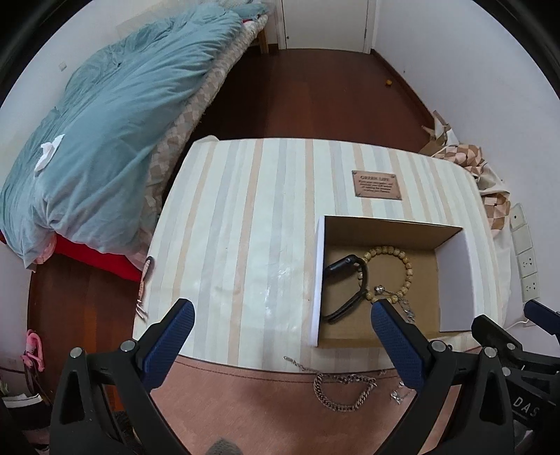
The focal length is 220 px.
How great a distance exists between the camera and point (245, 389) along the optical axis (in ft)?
0.665

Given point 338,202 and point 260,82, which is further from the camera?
point 260,82

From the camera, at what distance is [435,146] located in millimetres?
638

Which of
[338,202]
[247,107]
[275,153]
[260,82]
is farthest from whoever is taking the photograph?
[260,82]

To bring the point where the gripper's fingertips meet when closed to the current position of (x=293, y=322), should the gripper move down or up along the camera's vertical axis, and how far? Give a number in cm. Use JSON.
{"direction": "down", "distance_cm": 6.2}

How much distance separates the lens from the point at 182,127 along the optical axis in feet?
1.382

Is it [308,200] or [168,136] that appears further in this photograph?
[168,136]

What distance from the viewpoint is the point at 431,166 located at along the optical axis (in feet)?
0.991

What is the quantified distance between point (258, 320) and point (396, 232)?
185mm

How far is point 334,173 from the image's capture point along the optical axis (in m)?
0.305

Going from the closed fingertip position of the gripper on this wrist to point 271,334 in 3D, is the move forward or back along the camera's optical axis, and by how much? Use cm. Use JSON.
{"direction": "forward", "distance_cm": 9.7}

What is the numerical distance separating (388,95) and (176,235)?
5.052 feet

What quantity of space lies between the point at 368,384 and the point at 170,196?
392 mm

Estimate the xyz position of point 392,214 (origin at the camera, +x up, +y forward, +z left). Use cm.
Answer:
(3.2, 27.3, -15.6)

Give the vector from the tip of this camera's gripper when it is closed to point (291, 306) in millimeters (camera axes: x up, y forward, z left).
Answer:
(-45, 108, -11)

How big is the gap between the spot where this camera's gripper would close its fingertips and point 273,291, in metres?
0.120

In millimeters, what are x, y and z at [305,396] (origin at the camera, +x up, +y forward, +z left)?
(-181, 195, -28)

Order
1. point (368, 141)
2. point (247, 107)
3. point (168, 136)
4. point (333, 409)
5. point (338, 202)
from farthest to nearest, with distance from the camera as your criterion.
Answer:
point (247, 107) → point (368, 141) → point (168, 136) → point (338, 202) → point (333, 409)

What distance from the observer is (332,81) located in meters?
1.180

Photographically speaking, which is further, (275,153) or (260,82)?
(260,82)

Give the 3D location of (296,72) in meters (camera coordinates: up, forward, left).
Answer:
(1.231, 1.258, -0.116)

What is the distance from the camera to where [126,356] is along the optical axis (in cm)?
5.4

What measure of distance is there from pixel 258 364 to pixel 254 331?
4.1cm

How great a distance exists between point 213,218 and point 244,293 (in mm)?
116

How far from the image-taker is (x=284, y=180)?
0.306 metres

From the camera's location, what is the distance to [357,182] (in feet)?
0.972
